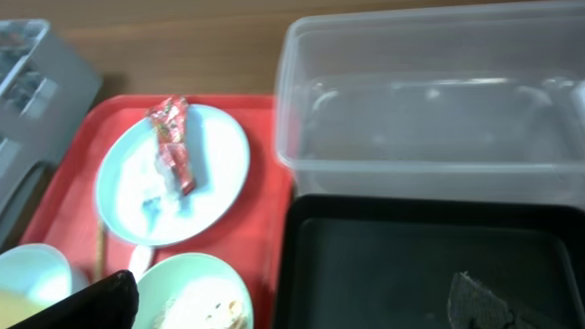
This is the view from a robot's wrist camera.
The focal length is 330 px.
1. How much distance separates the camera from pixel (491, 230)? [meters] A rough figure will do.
0.31 meters
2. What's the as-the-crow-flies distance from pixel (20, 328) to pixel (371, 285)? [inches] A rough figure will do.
11 inches
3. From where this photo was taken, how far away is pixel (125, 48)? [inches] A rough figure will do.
21 inches
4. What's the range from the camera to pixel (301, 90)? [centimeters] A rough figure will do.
38 centimeters
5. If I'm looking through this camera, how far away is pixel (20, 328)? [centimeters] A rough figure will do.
6 centimeters
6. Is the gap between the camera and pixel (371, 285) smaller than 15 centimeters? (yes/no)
no
